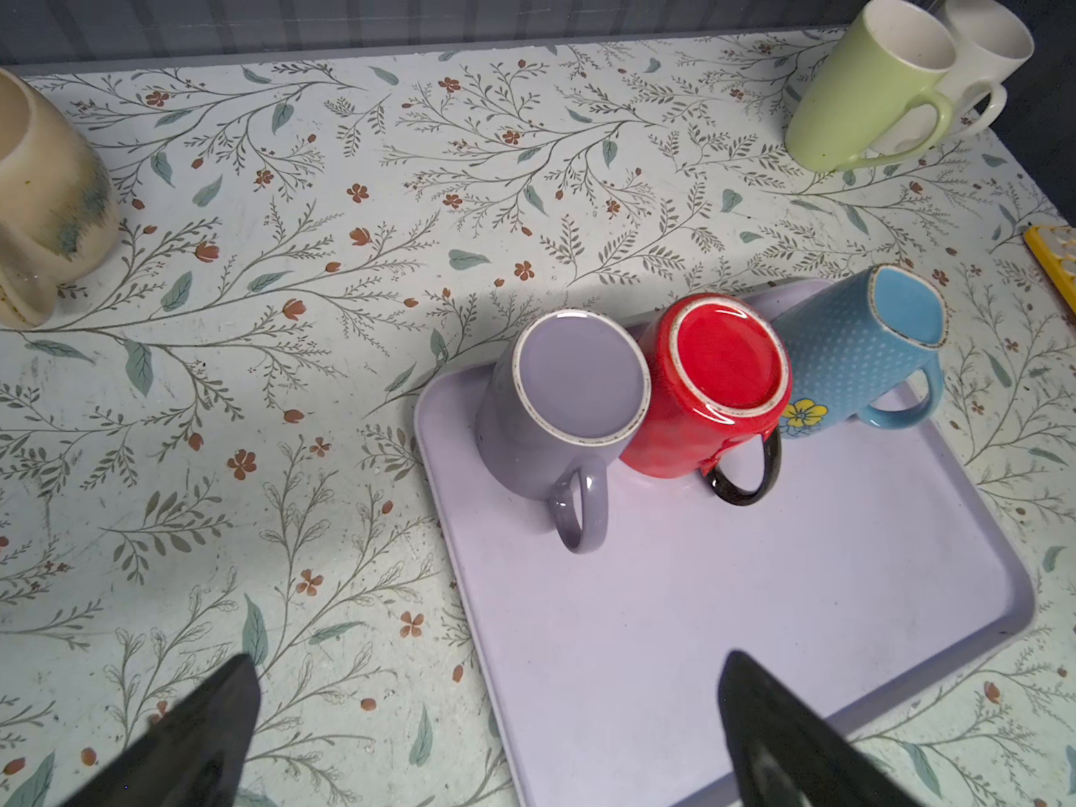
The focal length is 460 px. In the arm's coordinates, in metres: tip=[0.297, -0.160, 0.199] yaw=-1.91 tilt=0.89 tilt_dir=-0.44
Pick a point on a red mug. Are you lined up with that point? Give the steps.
Red mug: pixel (719, 366)
Where the gripper would land, going straight down: (441, 651)
Offset right in the image: about 0.143 m
Offset up in the image: about 0.132 m
Image right, in the arm's axes = (cos(yaw), sin(yaw)) = (cos(-1.91), sin(-1.91)) = (-0.333, -0.943)
Image up, in the arm's axes = (-sin(yaw), cos(yaw)) = (0.943, -0.333)
Move = offset right * image right + offset up * image up = 0.143 * (-0.333, -0.943) + 0.132 * (0.943, -0.333) = (0.077, -0.179) m
Goal = tip + move = (0.297, -0.160) + (0.077, -0.179) = (0.374, -0.339) m
Distance to move = sqrt(0.077^2 + (-0.179)^2) = 0.195 m
Lined up (within 0.02 m)? 0.195 >= 0.02, so no
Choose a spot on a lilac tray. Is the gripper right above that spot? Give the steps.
Lilac tray: pixel (866, 581)
Where the gripper would land, going straight down: (441, 651)
Offset right in the image: about 0.284 m
Offset up in the image: about 0.036 m
Image right, in the arm's axes = (cos(yaw), sin(yaw)) = (cos(-1.91), sin(-1.91)) = (-0.333, -0.943)
Image up, in the arm's axes = (-sin(yaw), cos(yaw)) = (0.943, -0.333)
Move = offset right * image right + offset up * image up = 0.284 * (-0.333, -0.943) + 0.036 * (0.943, -0.333) = (-0.061, -0.280) m
Goal = tip + move = (0.297, -0.160) + (-0.061, -0.280) = (0.236, -0.440) m
Distance to move = sqrt((-0.061)^2 + (-0.280)^2) = 0.287 m
Lined up (within 0.02 m)? 0.287 >= 0.02, so no
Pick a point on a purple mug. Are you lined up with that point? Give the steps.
Purple mug: pixel (563, 409)
Where the gripper would land, going straight down: (441, 651)
Offset right in the image: about 0.053 m
Offset up in the image: about 0.103 m
Image right, in the arm's axes = (cos(yaw), sin(yaw)) = (cos(-1.91), sin(-1.91)) = (-0.333, -0.943)
Image up, in the arm's axes = (-sin(yaw), cos(yaw)) = (0.943, -0.333)
Move = offset right * image right + offset up * image up = 0.053 * (-0.333, -0.943) + 0.103 * (0.943, -0.333) = (0.079, -0.084) m
Goal = tip + move = (0.297, -0.160) + (0.079, -0.084) = (0.376, -0.244) m
Distance to move = sqrt(0.079^2 + (-0.084)^2) = 0.115 m
Lined up (within 0.02 m)? 0.115 >= 0.02, so no
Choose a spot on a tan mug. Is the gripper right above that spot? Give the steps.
Tan mug: pixel (2, 225)
Where the gripper would land, going straight down: (441, 651)
Offset right in the image: about -0.234 m
Offset up in the image: about 0.189 m
Image right, in the arm's axes = (cos(yaw), sin(yaw)) = (cos(-1.91), sin(-1.91)) = (-0.333, -0.943)
Image up, in the arm's axes = (-sin(yaw), cos(yaw)) = (0.943, -0.333)
Move = offset right * image right + offset up * image up = -0.234 * (-0.333, -0.943) + 0.189 * (0.943, -0.333) = (0.256, 0.158) m
Goal = tip + move = (0.297, -0.160) + (0.256, 0.158) = (0.553, -0.002) m
Distance to move = sqrt(0.256^2 + 0.158^2) = 0.301 m
Lined up (within 0.02 m)? 0.301 >= 0.02, so no
